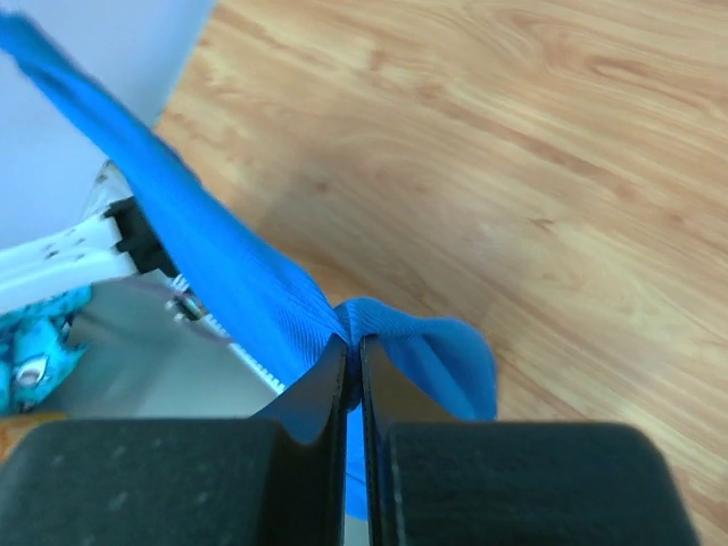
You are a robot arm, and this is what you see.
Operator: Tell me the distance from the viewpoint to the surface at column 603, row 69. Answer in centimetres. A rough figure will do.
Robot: ~41cm
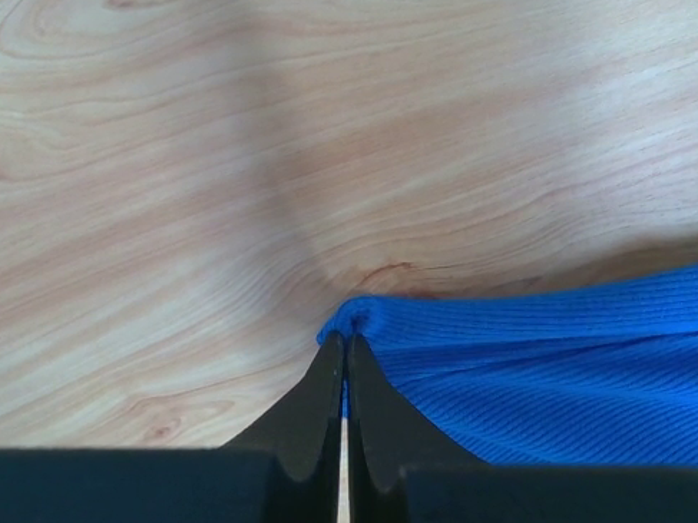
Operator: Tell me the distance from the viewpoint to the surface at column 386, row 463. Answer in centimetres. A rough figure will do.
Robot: ~7cm
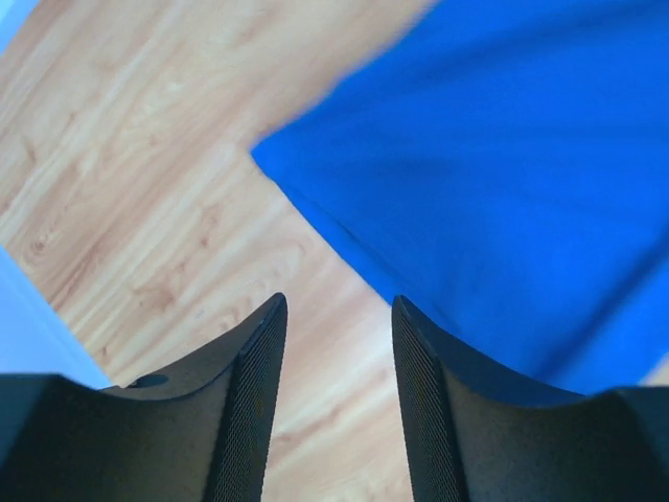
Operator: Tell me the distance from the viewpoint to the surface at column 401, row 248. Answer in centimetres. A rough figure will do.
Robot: ~32cm
